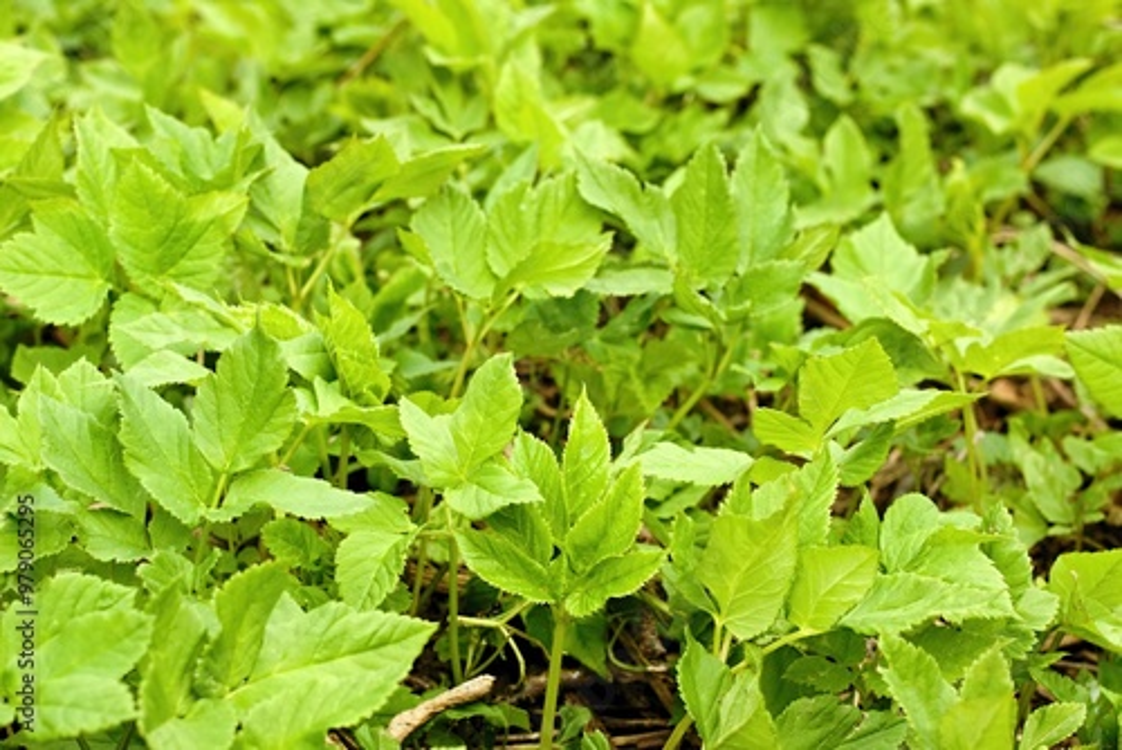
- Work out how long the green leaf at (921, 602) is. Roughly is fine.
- 52 mm
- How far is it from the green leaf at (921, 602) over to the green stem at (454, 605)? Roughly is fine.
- 163 mm
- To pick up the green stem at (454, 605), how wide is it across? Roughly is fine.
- 3 mm
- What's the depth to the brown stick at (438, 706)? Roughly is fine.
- 604 mm
